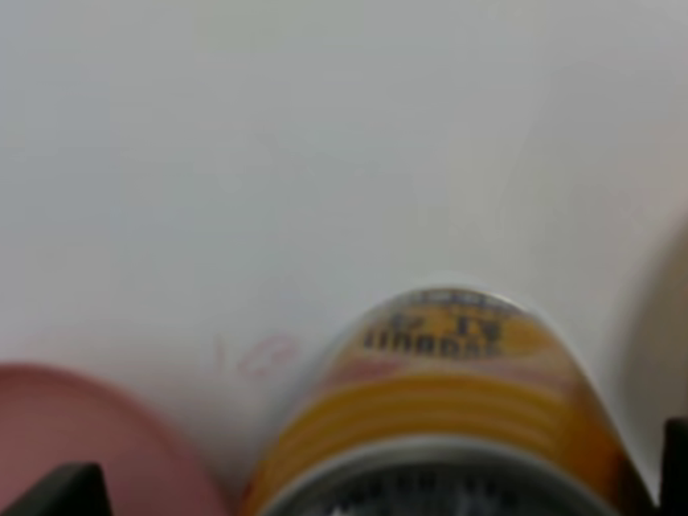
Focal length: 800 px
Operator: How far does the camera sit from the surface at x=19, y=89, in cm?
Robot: 20.4 centimetres
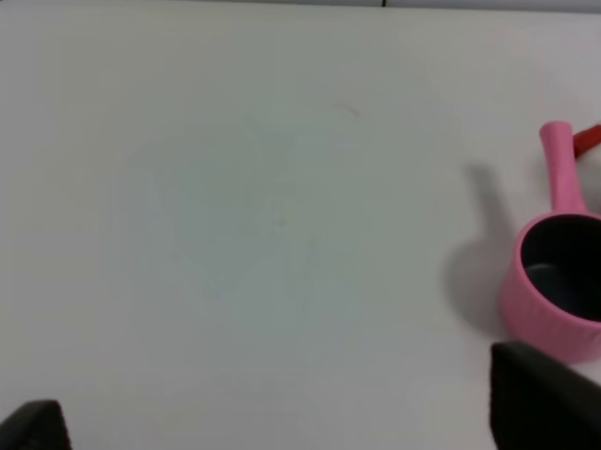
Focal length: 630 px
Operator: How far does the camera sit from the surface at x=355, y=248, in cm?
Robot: 48.3 centimetres
